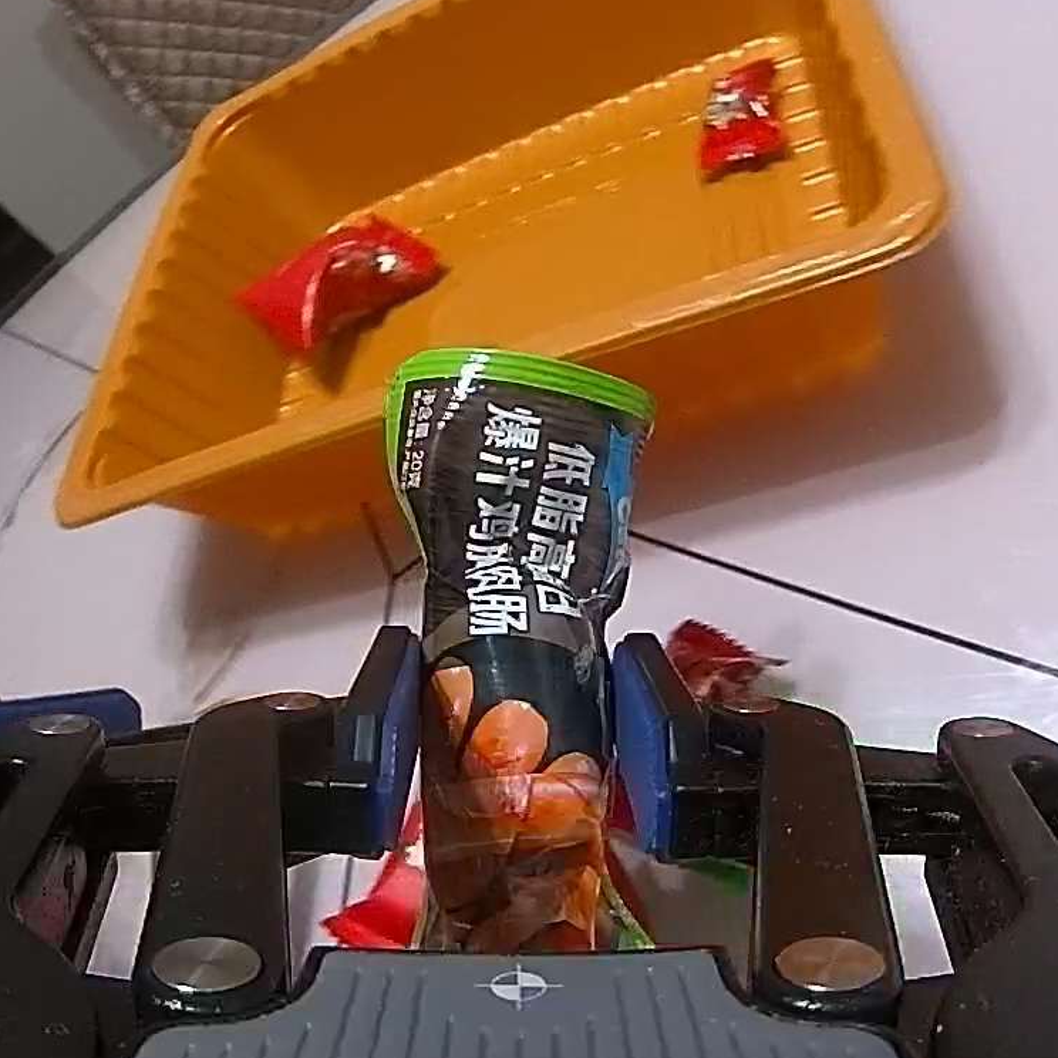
### Verify: width of the red packet > 0.65in?
(A) Yes
(B) No
A

### What length does the red packet have?
(A) 2.6in
(B) 5.2in
(C) 7.4in
(D) 3.7in
A

### Depth to the small red candy, please.
(A) 13.1in
(B) 8.3in
A

### Give me the direct distance from the small red candy at column 741, row 117 to the orange tray at column 883, row 245.
(A) 3.1in
(B) 9.8in
(C) 1.7in
(D) 5.5in
D

### For this image, determine the depth of the orange tray.
(A) 12.2in
(B) 8.2in
B

